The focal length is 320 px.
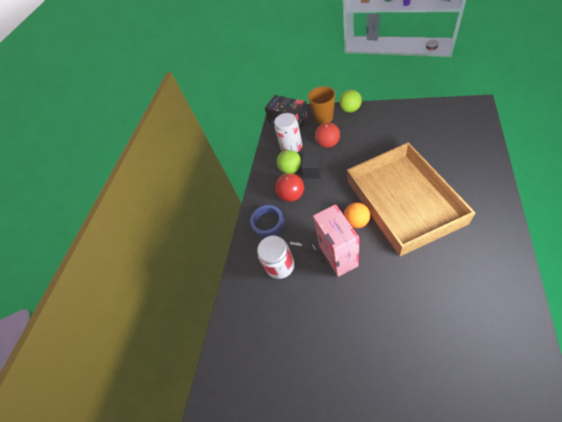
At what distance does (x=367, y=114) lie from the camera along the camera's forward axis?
108.9 centimetres

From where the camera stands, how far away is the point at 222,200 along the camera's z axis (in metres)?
1.640

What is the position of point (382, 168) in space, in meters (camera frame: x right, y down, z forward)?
(0.303, -0.127, 0.953)

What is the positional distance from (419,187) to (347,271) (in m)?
0.322

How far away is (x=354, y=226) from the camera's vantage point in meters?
0.838

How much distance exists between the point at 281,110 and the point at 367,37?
1.924 m

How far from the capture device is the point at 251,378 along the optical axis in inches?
28.30

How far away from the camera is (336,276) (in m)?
0.806

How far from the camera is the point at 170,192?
47.31 inches

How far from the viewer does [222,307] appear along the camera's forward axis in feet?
2.699

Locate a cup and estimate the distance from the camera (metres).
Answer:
(324, 109), 1.041 metres

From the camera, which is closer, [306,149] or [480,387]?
[480,387]

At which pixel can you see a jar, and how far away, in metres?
(276, 257), 0.753 metres

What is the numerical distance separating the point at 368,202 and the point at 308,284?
27.0 cm

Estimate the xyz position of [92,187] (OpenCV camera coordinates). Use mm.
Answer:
(-1359, -168, 2298)

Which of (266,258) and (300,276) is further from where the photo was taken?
(300,276)

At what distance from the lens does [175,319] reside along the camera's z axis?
1.260 meters

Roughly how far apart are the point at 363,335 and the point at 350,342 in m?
0.034

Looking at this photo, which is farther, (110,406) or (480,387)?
(110,406)
